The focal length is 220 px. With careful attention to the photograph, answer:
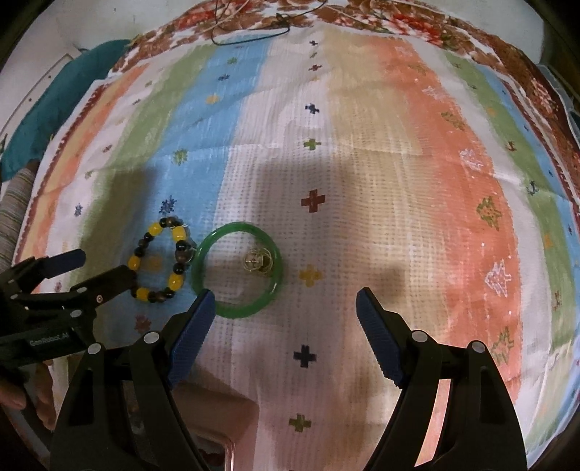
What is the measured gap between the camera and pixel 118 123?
0.898 ft

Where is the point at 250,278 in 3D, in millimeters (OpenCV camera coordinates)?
(-29, 31, 162)

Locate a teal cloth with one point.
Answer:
[53,108]

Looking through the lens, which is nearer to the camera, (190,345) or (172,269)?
(190,345)

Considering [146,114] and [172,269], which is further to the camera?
[146,114]

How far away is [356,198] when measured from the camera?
0.173 m

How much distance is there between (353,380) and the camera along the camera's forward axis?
0.126m

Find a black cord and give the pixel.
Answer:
(252, 37)

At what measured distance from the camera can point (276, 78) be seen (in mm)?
252

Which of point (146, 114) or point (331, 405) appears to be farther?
point (146, 114)

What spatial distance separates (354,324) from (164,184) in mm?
222

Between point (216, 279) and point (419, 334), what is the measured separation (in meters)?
0.143

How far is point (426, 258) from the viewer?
0.153 meters

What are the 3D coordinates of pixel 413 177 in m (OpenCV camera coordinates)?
(0.114, -0.055, 0.177)

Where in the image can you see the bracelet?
(159, 261)

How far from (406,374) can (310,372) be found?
91 mm

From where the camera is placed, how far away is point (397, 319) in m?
0.085

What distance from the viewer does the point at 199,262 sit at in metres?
0.171

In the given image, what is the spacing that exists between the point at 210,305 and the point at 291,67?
1.072ft

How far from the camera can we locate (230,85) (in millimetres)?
259
